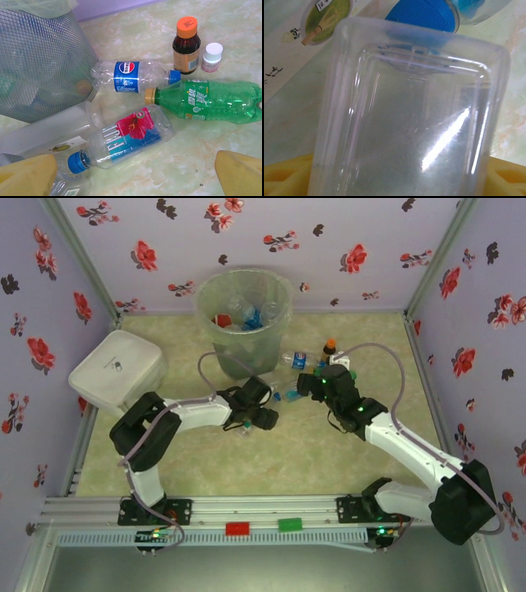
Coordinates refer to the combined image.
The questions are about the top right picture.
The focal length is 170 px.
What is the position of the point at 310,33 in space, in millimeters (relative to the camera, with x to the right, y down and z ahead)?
(-38, -29, 74)

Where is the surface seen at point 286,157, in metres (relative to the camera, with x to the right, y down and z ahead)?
(-0.065, 0.036, 0.099)

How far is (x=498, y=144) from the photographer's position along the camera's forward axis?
0.375 ft

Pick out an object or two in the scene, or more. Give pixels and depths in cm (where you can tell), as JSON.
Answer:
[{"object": "white-labelled bottle", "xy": [481, 7]}, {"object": "blue cap", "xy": [421, 13], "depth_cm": 7.4}, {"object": "clear square-sided plastic bottle", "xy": [414, 122]}]

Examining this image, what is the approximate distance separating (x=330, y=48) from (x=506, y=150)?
135mm

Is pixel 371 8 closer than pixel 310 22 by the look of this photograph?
No

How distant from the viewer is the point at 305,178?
0.231ft

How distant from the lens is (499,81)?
117mm

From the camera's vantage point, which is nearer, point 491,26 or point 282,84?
point 282,84

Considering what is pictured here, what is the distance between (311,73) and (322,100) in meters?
0.018

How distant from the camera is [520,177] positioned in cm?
6.8

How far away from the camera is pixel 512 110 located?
0.382ft

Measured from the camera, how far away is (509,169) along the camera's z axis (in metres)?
0.072

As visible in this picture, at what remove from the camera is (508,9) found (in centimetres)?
12.0

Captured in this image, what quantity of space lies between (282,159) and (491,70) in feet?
0.480

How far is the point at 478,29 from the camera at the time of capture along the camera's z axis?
0.382ft

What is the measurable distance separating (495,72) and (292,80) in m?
0.134
